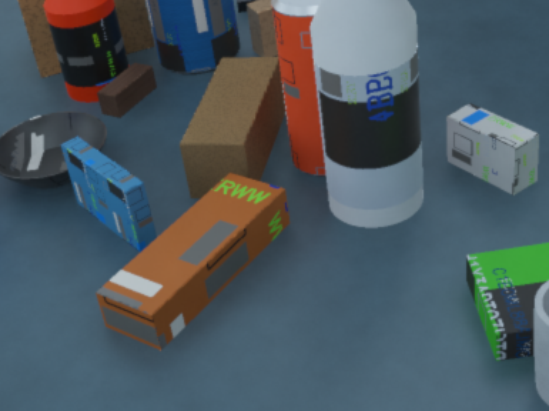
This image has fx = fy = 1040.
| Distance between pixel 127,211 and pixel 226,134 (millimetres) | 92 millimetres |
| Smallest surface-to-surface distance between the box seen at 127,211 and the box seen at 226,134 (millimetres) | 47 millimetres |
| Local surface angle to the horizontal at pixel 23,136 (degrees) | 51 degrees |
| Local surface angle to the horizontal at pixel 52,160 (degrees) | 0 degrees |
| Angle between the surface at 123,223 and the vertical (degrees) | 0 degrees |
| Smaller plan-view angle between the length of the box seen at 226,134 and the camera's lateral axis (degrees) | 78 degrees |
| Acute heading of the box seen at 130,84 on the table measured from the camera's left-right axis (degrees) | 59 degrees |
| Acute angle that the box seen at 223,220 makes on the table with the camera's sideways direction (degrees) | 55 degrees |
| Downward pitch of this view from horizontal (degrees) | 36 degrees |
